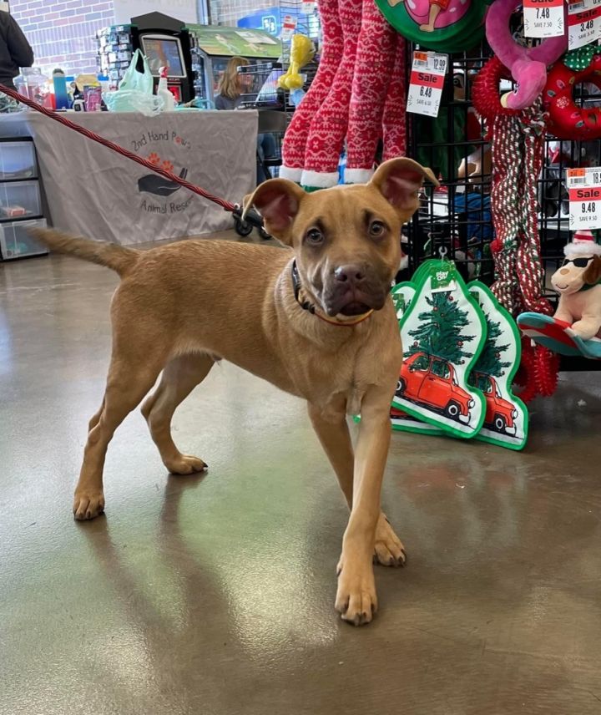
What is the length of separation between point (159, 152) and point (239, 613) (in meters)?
6.50

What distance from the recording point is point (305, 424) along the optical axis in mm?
2961

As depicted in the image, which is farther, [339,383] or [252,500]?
[252,500]

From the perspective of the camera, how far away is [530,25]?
2.43m

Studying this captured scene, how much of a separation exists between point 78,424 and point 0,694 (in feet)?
5.19

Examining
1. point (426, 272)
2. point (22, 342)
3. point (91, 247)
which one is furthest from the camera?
point (22, 342)

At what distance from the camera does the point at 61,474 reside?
2.61m

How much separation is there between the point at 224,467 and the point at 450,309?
103 cm

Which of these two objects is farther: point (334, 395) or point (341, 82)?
point (341, 82)

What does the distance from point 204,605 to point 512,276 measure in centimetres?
173

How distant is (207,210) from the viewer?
8188 mm

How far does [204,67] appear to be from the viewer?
9.78 m

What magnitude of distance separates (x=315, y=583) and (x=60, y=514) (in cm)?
89

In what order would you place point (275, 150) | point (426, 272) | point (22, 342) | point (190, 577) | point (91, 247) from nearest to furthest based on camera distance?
point (190, 577) < point (91, 247) < point (426, 272) < point (22, 342) < point (275, 150)

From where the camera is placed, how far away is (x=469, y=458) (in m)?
2.60

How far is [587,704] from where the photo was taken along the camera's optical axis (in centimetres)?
145

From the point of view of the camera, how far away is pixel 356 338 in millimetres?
1959

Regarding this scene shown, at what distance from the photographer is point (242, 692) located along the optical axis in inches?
60.1

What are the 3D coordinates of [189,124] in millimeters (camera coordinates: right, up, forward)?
(-1138, 2393, 7809)

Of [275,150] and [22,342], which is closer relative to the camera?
[22,342]

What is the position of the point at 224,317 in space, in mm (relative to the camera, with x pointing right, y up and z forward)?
(-223, 117, 2244)

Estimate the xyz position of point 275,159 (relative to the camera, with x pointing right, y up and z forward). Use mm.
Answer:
(-305, 2366, 9094)

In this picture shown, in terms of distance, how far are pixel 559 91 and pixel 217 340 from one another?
147 cm
